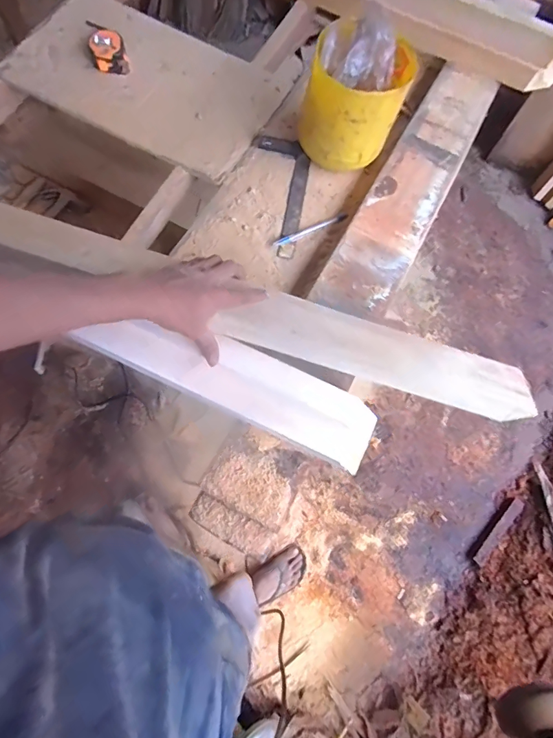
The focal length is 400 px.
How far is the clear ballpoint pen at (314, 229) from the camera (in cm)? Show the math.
Edge pixels: (273, 245), (347, 216)
Actual span across the view ≈ 13.8 cm
Span in the image = √((347 − 273)² + (245 − 216)²) = 79 px
Depth = focal length × actual span / span in the image = 400 × 13.8 / 79 = 69.9 cm
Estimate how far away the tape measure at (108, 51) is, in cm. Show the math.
Edge pixels: (86, 21), (127, 74)
Actual span across the view ≈ 12.9 cm
Span in the image = √((127 − 86)² + (74 − 21)²) = 67 px
Depth = focal length × actual span / span in the image = 400 × 12.9 / 67 = 77.0 cm
